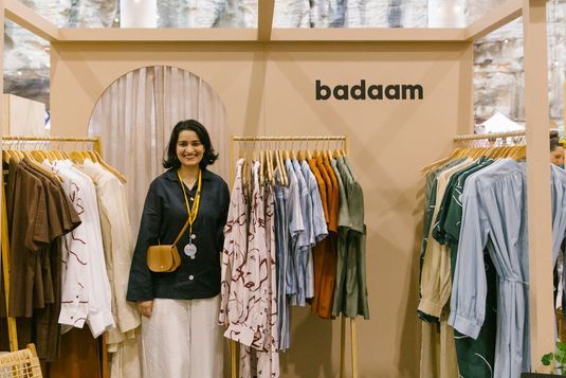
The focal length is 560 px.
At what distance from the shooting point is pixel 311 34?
12.0 feet

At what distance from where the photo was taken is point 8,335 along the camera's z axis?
2.68 metres

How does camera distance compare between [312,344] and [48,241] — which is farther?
[312,344]

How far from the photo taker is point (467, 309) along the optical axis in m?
2.58

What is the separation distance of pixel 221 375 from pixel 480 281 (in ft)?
4.88

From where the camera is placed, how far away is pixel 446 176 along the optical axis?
122 inches

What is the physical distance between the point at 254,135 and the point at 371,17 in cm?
567

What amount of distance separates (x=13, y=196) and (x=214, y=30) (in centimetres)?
165

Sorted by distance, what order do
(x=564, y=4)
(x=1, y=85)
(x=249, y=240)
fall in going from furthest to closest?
(x=564, y=4)
(x=249, y=240)
(x=1, y=85)

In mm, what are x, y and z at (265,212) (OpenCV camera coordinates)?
(-93, 120, 2883)

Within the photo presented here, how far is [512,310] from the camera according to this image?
2.57 m

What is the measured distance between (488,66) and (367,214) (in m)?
6.49

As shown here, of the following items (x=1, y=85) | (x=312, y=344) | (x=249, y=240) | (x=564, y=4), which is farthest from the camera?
(x=564, y=4)

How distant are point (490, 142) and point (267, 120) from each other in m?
1.37

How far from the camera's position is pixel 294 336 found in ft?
11.8

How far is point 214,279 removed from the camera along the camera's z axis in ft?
9.93

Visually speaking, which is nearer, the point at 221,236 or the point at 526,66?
the point at 526,66

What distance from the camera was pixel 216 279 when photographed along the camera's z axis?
3035mm

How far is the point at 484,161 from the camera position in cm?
297

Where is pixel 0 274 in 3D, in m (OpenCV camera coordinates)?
(-1.31, 0.40, 2.55)

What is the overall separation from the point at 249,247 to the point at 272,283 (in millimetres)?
217

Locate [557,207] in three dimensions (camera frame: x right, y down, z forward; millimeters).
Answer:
(1266, 85, 2654)

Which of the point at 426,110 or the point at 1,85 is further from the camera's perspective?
the point at 426,110
